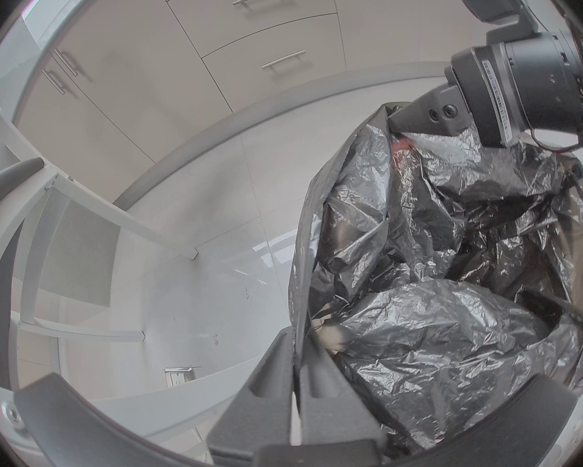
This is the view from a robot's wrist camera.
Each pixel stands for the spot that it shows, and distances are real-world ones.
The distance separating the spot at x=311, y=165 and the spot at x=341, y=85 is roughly 46.5cm.
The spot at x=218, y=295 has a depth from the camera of 39.5cm.
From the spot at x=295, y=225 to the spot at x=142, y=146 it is 66.0cm.
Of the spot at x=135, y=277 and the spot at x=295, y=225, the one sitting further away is the spot at x=135, y=277.
